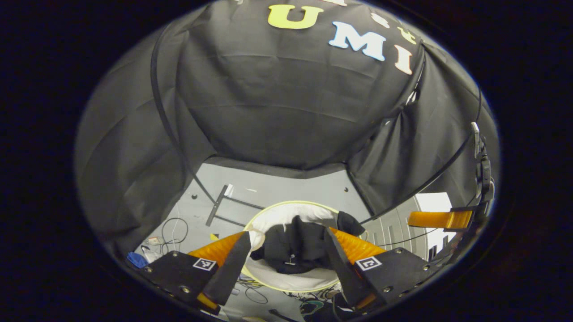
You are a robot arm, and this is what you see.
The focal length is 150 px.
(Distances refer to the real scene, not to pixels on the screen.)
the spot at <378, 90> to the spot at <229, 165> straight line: 1186 millimetres
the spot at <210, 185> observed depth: 864 millimetres
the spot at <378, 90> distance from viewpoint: 645 millimetres
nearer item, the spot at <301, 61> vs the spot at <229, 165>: the spot at <301, 61>
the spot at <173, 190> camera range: 701 millimetres
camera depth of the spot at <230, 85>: 650 millimetres
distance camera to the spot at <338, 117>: 823 millimetres
